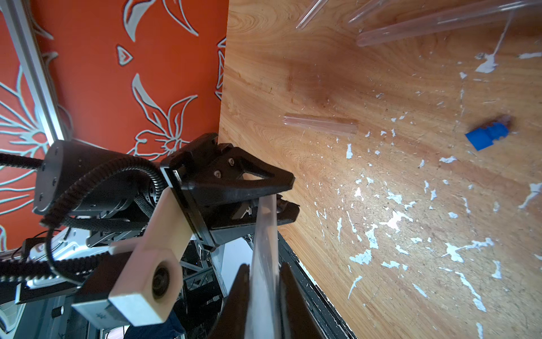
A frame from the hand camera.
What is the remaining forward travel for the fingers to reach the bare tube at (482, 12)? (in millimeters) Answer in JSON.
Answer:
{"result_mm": 129}
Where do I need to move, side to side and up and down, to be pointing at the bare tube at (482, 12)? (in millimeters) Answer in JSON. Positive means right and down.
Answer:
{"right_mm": 176, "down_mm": -123}
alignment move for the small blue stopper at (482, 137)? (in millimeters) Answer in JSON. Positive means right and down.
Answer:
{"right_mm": 174, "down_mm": -39}
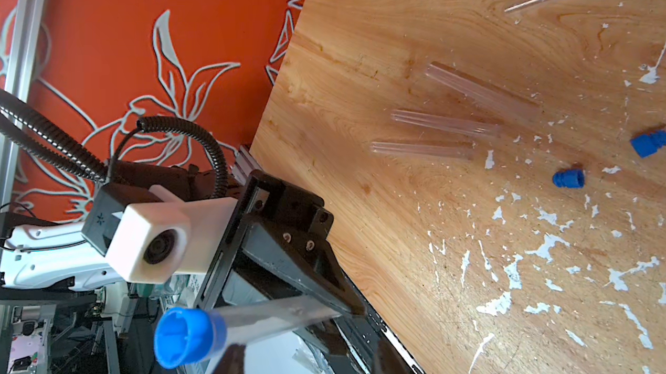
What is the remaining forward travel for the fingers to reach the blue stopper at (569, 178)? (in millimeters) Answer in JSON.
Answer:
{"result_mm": 212}
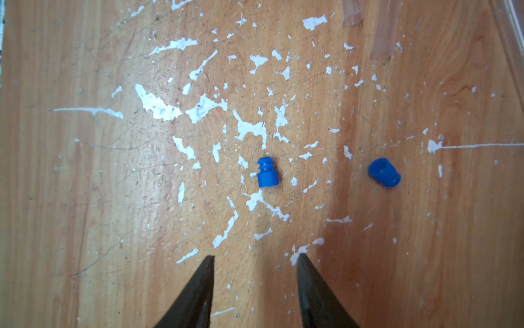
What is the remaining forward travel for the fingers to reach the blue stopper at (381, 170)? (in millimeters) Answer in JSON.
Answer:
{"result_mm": 61}
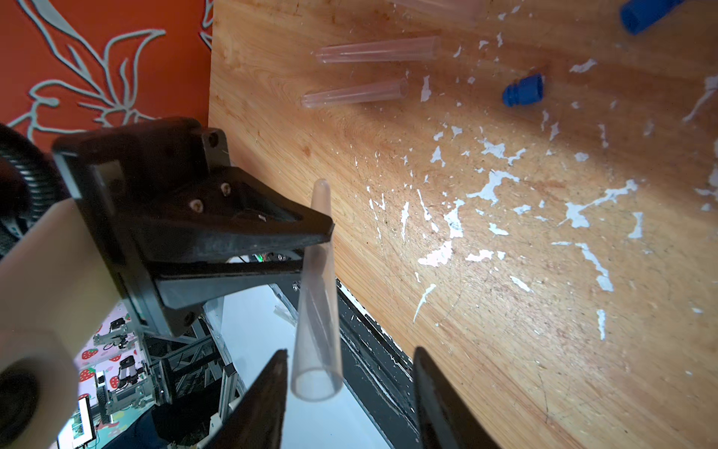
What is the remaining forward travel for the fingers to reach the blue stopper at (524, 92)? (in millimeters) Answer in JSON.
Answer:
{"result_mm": 117}
